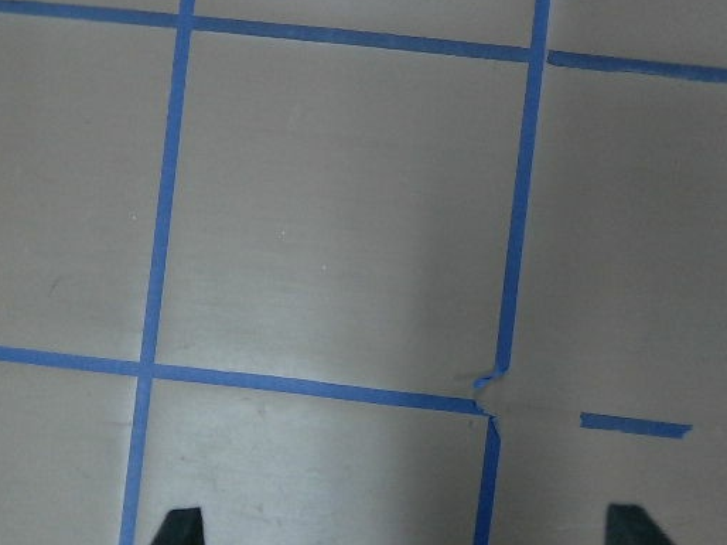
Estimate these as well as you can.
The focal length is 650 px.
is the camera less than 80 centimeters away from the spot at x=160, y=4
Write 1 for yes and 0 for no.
1

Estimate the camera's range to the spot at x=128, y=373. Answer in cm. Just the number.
45.1

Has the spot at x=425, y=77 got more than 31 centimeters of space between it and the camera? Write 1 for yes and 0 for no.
1

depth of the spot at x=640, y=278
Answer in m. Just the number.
0.441

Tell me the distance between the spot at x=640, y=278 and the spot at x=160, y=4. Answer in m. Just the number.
0.377

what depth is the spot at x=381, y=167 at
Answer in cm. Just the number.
44.7

